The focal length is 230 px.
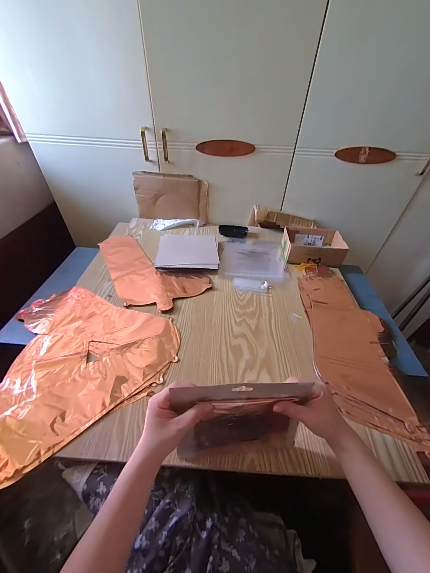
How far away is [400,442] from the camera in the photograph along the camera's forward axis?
411 mm

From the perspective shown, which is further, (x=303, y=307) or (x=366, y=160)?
(x=366, y=160)

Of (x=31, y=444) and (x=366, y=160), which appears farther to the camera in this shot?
(x=366, y=160)

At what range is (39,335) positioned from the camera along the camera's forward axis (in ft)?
1.78

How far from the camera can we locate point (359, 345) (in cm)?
55.2

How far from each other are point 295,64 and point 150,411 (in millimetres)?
919

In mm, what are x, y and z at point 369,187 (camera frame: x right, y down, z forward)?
(577, -368, 866)

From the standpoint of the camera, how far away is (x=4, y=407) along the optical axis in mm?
436

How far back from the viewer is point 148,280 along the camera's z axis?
2.284 feet

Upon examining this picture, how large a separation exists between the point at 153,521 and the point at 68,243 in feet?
4.26

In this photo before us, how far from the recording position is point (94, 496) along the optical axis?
0.37 metres

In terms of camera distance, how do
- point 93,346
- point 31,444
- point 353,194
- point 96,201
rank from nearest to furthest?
point 31,444 → point 93,346 → point 353,194 → point 96,201

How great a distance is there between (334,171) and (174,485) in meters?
1.00

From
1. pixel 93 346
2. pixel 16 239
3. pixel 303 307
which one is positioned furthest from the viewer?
pixel 16 239

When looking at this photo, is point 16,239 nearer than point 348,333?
No

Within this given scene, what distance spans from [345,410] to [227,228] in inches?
26.83

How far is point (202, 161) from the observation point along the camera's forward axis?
82.6cm

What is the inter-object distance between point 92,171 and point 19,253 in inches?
19.60

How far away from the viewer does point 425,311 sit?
1.57 m

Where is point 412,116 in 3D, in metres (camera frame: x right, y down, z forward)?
(0.600, -0.518, 0.707)

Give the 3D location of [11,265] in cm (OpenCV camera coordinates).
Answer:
(-88.9, -9.3, 101.4)

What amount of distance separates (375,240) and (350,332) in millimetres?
639

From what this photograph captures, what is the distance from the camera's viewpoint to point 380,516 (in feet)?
0.98
